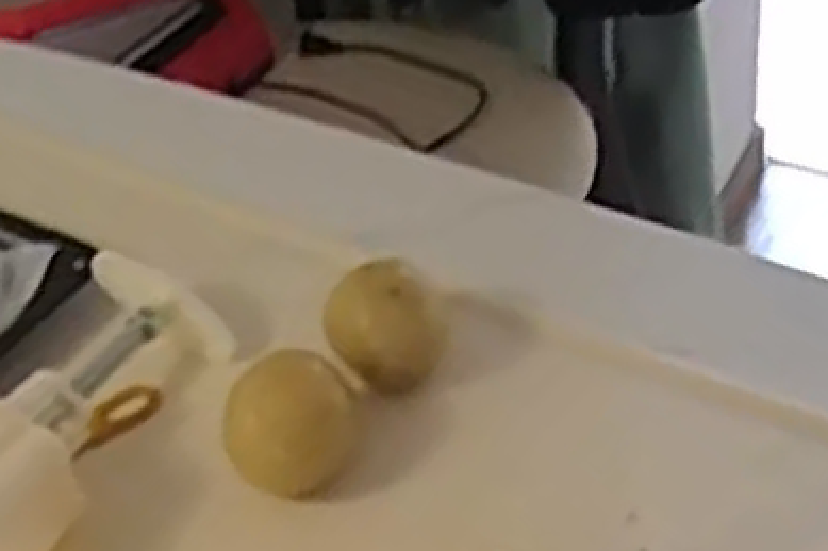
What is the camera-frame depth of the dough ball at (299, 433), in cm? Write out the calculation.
Opposite edges: (291, 348), (291, 499)
True size across the view ≈ 5.5 cm
Size in pixels = 499 - 348 = 151 px
Focal length ≈ 1470 px
Distance = focal length × true size / size in pixels = 1470 × 5.5 / 151 = 53.5 cm
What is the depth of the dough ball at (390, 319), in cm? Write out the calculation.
Opposite edges: (385, 259), (385, 395)
True size across the view ≈ 5.3 cm
Size in pixels = 395 - 259 = 136 px
Distance = focal length × true size / size in pixels = 1470 × 5.3 / 136 = 57.3 cm
